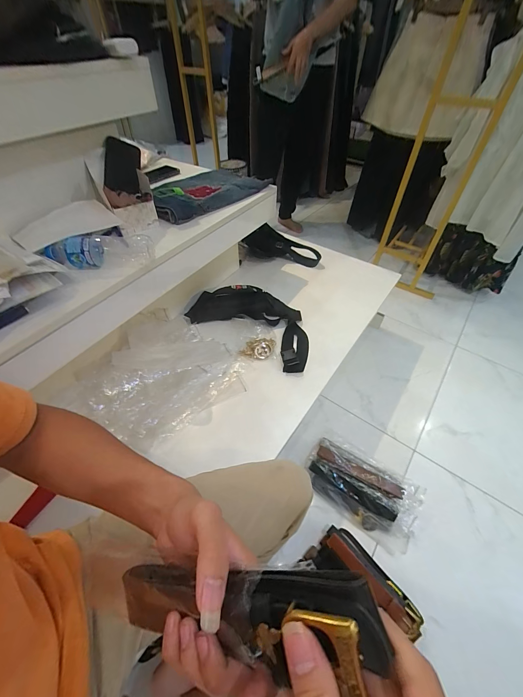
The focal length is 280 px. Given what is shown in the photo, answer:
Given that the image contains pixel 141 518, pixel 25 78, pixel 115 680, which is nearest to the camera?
pixel 141 518

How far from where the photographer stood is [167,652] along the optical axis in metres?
0.21

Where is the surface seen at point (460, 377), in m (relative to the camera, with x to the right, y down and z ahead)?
(0.829, 0.122, 1.180)

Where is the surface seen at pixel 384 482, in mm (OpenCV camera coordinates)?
(360, 395, 834)

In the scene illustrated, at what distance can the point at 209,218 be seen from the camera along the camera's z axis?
782 millimetres

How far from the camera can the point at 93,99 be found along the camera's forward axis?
0.64 m

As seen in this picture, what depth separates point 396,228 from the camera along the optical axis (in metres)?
1.70

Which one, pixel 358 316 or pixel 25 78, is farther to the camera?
pixel 358 316

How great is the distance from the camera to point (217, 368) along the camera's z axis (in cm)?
80.4

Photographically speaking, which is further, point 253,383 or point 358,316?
point 358,316

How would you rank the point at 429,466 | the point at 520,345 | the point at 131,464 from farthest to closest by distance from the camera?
the point at 520,345 > the point at 429,466 > the point at 131,464

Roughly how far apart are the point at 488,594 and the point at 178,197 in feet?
4.49

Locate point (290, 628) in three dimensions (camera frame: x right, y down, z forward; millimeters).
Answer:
(15, 145, 147)

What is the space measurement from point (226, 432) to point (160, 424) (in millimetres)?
158

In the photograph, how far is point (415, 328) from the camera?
4.452 ft

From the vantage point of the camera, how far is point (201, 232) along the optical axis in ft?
2.46

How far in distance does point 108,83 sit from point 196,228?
1.067 feet

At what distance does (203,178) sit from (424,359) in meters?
1.14

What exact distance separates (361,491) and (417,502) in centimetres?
16.2

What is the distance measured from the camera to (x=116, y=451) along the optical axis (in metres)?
0.32

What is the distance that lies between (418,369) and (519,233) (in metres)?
0.73

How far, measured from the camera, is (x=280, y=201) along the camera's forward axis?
2085mm

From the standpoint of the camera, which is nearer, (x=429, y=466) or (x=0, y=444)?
(x=0, y=444)
